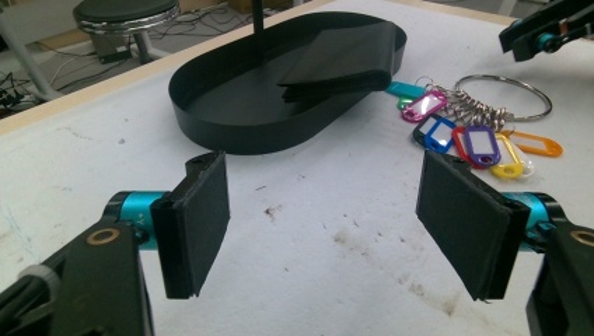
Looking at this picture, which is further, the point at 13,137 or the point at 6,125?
the point at 6,125

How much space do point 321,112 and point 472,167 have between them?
12.7cm

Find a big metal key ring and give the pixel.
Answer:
[506, 91]

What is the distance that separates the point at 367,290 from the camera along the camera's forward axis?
0.552 ft

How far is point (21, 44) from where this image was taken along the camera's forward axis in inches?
51.15

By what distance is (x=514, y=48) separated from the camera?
0.318m

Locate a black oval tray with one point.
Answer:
(231,119)

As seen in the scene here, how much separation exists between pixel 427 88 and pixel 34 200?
362 millimetres

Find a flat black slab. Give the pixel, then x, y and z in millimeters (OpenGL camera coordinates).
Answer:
[343, 59], at (44, 103, -288)

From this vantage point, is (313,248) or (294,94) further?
(294,94)

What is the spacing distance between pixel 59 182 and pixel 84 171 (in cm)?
1.8

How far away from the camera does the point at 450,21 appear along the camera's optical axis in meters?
0.471

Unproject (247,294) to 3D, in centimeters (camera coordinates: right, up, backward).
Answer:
(-2.8, -7.0, -16.7)

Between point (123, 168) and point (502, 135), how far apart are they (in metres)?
0.310

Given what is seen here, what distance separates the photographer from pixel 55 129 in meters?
0.281

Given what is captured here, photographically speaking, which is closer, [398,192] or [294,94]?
[398,192]

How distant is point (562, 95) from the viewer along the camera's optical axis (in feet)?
1.024

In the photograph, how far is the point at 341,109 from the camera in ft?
0.932

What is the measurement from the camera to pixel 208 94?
0.320 meters

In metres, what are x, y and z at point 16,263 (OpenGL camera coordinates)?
(-0.170, -0.058, -0.183)
